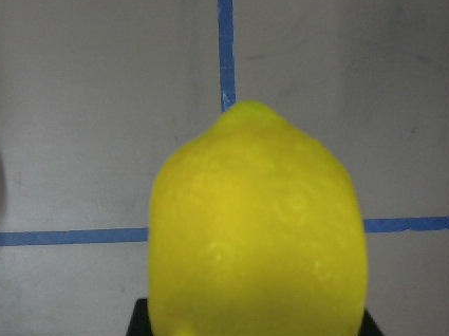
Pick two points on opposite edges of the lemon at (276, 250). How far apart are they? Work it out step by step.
Actual size ~ 5.8 cm
Edge pixels: (149, 250), (366, 250)
Size in pixels = 366 - 149 = 217 px
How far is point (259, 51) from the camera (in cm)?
32.7
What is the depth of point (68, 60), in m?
0.33
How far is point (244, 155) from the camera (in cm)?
12.6
